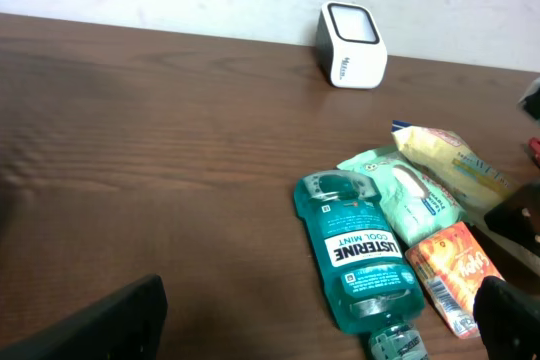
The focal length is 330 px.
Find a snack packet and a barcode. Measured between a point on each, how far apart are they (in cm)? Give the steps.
Snack packet: at (452, 265), depth ≈ 23.8 cm
Barcode: at (441, 294), depth ≈ 23.9 cm
Offset in the image plane ≈ 2.3 cm
Depth offset = 23.9 - 23.8 = 0.1 cm
Distance = √(offset in the image plane² + depth offset²) = √(2.3² + 0.1²) = 2.3 cm
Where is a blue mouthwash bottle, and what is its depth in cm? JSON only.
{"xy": [372, 288], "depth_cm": 21.2}
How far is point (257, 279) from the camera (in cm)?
24.1
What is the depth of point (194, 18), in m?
0.511
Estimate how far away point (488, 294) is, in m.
0.089
